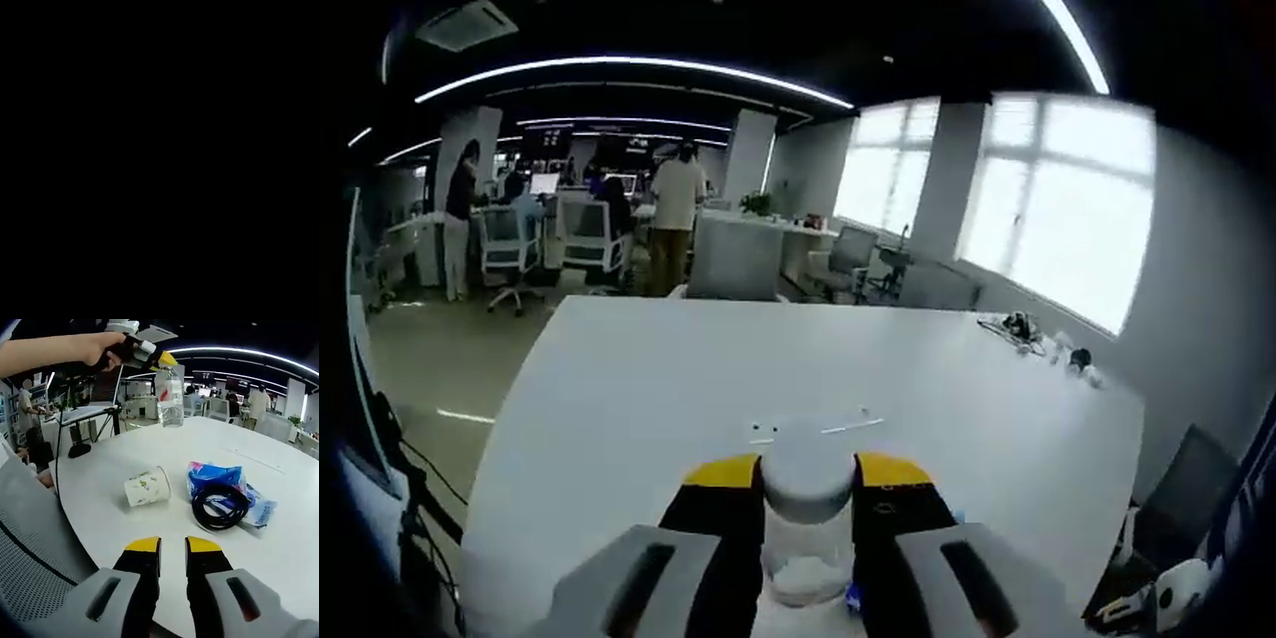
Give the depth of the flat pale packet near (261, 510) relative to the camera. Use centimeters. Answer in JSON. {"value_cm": 22.9}
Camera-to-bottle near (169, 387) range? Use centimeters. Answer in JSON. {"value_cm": 25.7}
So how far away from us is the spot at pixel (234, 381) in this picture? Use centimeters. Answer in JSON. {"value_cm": 238.7}
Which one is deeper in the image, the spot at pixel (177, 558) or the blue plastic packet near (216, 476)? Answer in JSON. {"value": "blue plastic packet near (216, 476)"}
